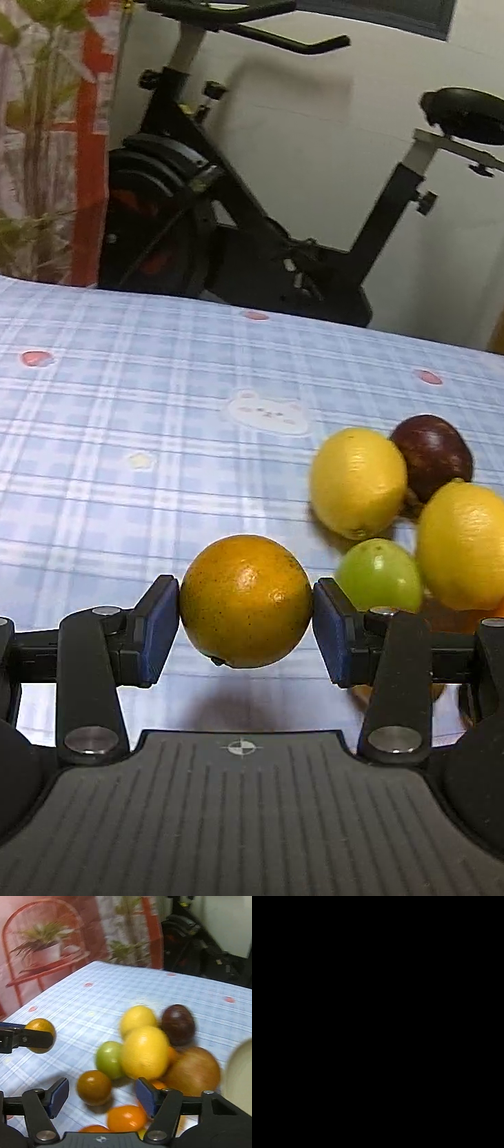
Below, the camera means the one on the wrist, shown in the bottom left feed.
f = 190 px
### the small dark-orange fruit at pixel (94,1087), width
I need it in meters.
0.040 metres

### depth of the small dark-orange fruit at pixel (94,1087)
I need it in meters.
0.194 metres

